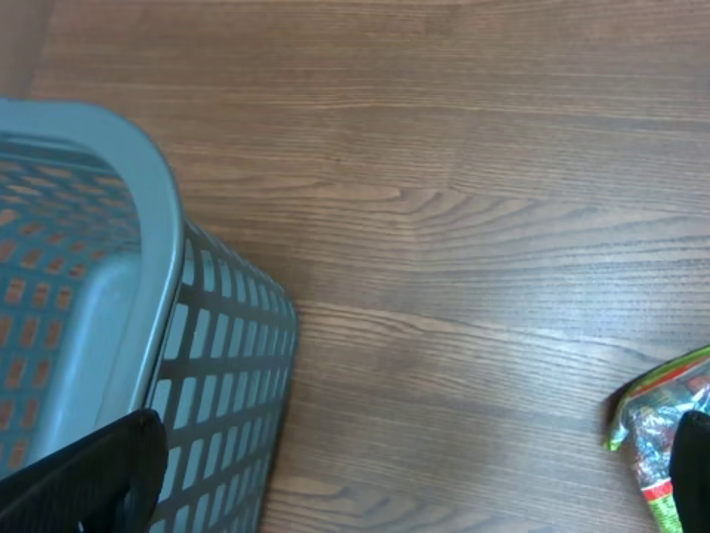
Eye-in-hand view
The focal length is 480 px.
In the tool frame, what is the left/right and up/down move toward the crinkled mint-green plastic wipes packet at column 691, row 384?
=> 225 mm right and 180 mm down
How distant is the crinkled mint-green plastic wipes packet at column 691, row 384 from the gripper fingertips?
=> 371 mm
